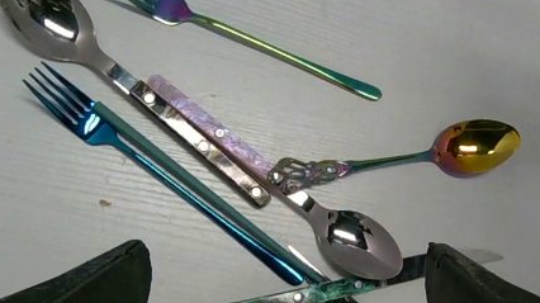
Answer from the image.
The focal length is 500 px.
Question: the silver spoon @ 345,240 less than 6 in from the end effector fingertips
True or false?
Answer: False

